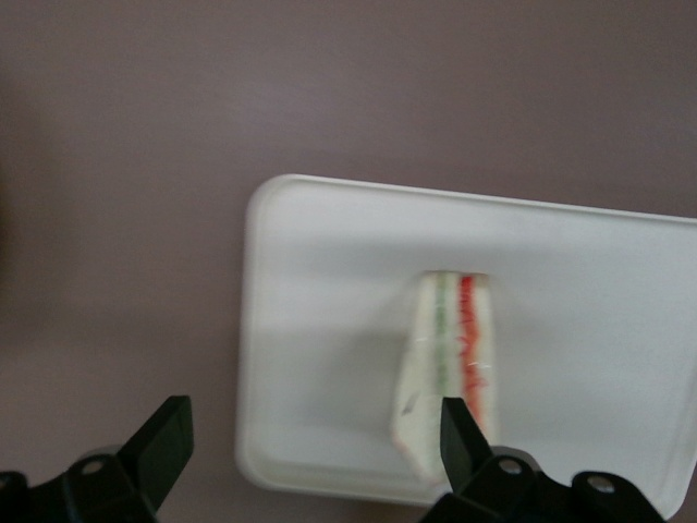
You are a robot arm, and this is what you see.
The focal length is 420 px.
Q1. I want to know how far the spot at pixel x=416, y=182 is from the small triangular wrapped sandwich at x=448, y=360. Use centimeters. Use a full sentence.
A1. The distance from the spot at pixel x=416, y=182 to the small triangular wrapped sandwich at x=448, y=360 is 13.6 cm.

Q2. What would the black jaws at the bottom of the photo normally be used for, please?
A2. Gripping and picking up objects.

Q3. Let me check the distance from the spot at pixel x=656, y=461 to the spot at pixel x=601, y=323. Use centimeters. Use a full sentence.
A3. Between the spot at pixel x=656, y=461 and the spot at pixel x=601, y=323, the distance is 13.6 cm.

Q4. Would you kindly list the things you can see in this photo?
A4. A white tray holding what looks like a wrapped sandwich, two black gripper fingers, and a plain brownish surface.

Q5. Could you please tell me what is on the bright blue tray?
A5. The tray is white, not blue.

